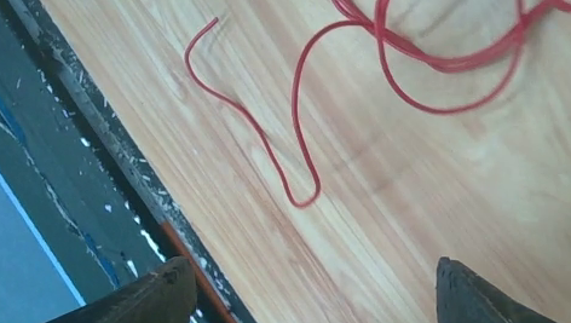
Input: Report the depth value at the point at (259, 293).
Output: About 282 millimeters from the camera.
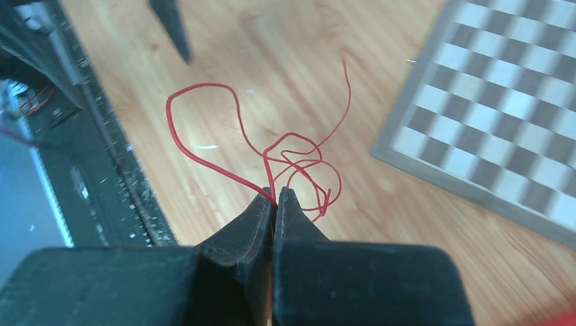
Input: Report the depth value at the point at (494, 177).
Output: About 335 millimeters from the camera.
